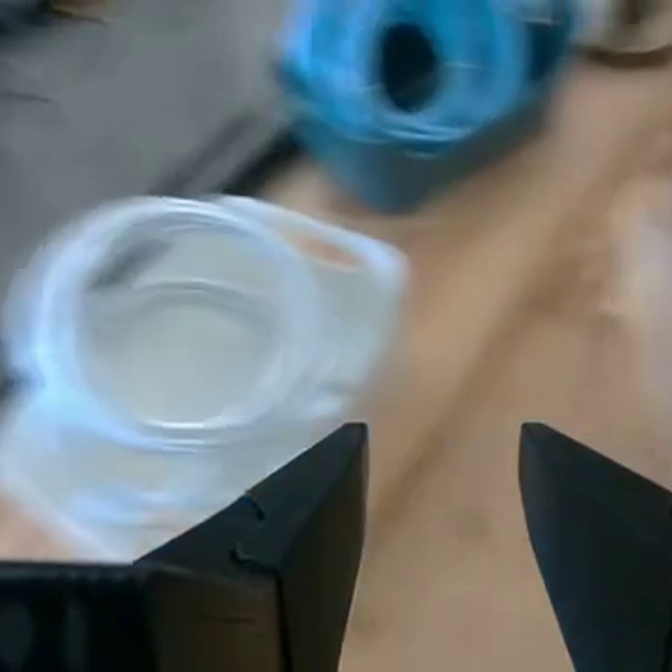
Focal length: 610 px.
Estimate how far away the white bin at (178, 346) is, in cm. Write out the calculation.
Real size ≈ 19.7 cm
Opposite edges: (72, 539), (262, 204)
Apparent size = sqrt((262 - 72)^2 + (539 - 204)^2) = 385 px
Depth = focal length * real size / apparent size = 610 * 19.7 / 385 = 31.2 cm
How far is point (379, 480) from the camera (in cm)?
33.2
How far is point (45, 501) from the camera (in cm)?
27.1
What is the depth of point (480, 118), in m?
0.42
